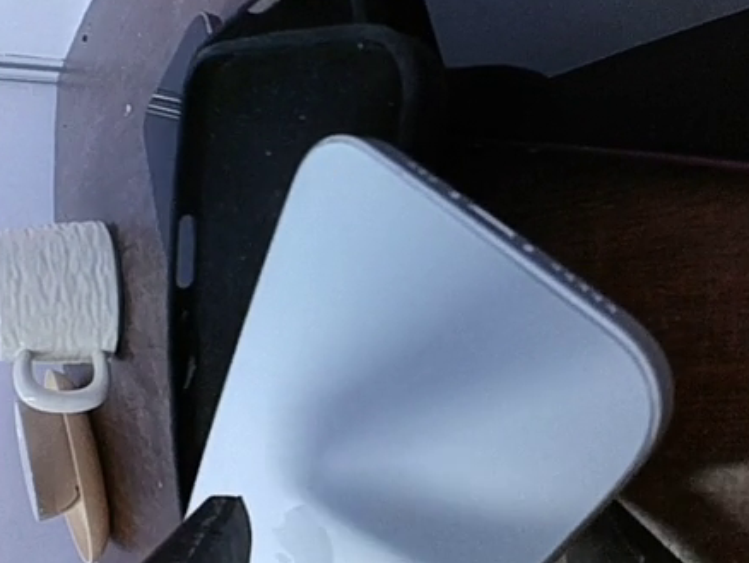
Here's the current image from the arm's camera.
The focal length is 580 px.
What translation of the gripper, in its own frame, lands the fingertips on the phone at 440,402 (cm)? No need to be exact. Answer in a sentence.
In the end effector's own frame, reaching the phone at 440,402 takes a move of 0 centimeters right, 3 centimeters up and 0 centimeters back.
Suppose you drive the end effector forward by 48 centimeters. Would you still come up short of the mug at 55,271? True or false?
false
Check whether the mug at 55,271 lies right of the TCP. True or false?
false
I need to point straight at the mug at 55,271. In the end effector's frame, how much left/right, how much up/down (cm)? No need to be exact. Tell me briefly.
Move the gripper 22 centimeters left and 7 centimeters down.
